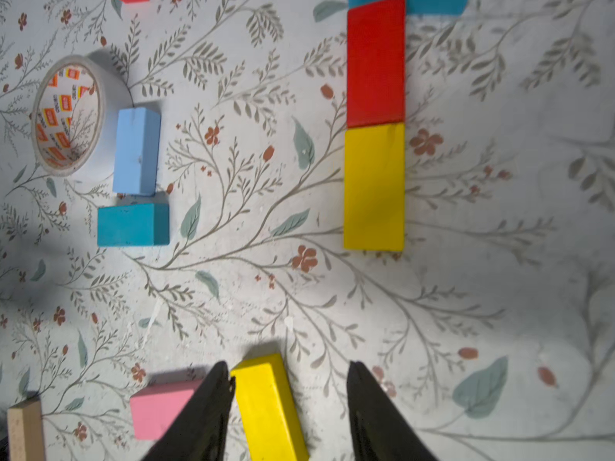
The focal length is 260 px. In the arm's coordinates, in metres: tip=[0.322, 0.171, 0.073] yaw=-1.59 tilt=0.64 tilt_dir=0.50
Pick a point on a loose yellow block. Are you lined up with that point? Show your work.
Loose yellow block: at (269, 405)
Spot straight below the gripper: (330, 327)
Error right in the image ≈ -0.033 m
Error up in the image ≈ -0.042 m
Image right, in the arm's axes = (cos(yaw), sin(yaw)) = (cos(-1.59), sin(-1.59)) = (-0.019, -1.000)
Image up, in the arm's axes = (-sin(yaw), cos(yaw)) = (1.000, -0.019)
Move = error right × image right + error up × image up = -0.033 × (-0.019, -1.000) + (-0.042) × (1.000, -0.019) = (-0.041, 0.034) m
New position = tip + move = (0.322, 0.171) + (-0.041, 0.034) = (0.281, 0.205) m
Length of the move = √((-0.041)² + 0.034²) = 0.053 m
Lined up (within 0.02 m)? 0.053 ≥ 0.02, so no
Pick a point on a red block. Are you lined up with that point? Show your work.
Red block: at (375, 68)
Spot straight below the gripper: (330, 327)
Error right in the image ≈ 0.028 m
Error up in the image ≈ 0.132 m
Image right, in the arm's axes = (cos(yaw), sin(yaw)) = (cos(-1.59), sin(-1.59)) = (-0.019, -1.000)
Image up, in the arm's axes = (-sin(yaw), cos(yaw)) = (1.000, -0.019)
Move = error right × image right + error up × image up = 0.028 × (-0.019, -1.000) + 0.132 × (1.000, -0.019) = (0.131, -0.031) m
New position = tip + move = (0.322, 0.171) + (0.131, -0.031) = (0.453, 0.140) m
Length of the move = √(0.131² + (-0.031)²) = 0.135 m
Lined up (within 0.02 m)? 0.135 ≥ 0.02, so no
